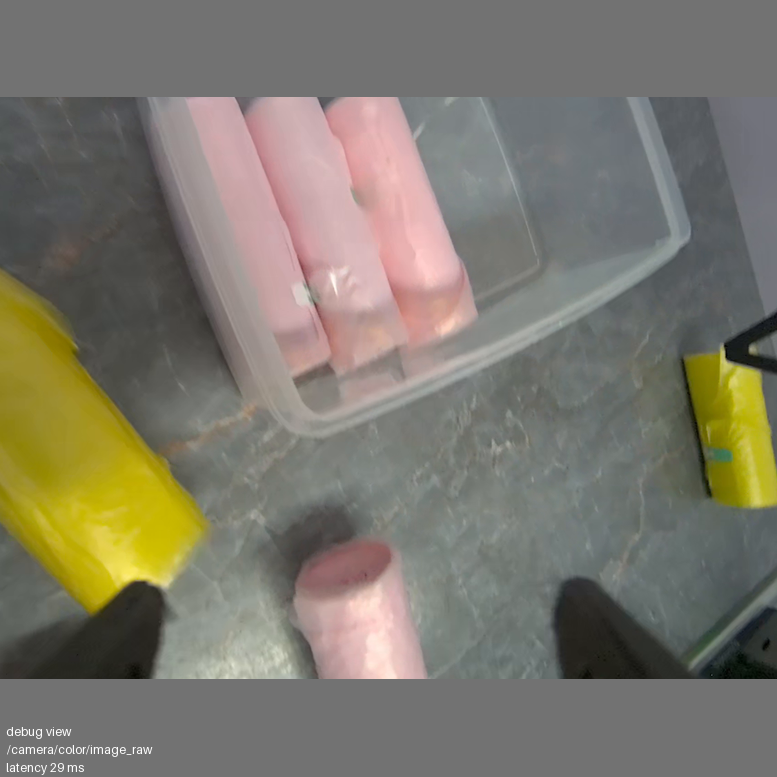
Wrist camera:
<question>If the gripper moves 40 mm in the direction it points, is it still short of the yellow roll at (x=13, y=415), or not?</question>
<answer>yes</answer>
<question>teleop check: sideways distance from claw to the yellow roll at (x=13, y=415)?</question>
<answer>Approximately 116 mm to the left.</answer>
